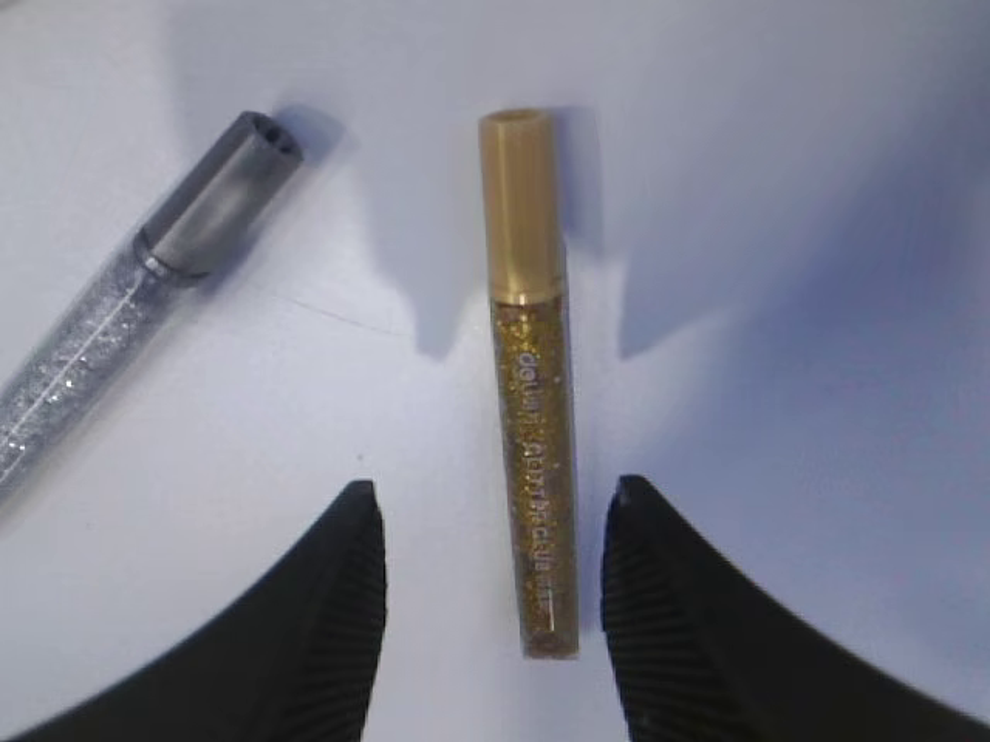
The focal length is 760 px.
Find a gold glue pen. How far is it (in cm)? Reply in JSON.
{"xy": [526, 418], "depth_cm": 14.7}
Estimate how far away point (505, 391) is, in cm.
14.7
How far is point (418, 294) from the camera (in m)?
0.150
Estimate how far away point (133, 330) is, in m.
0.143
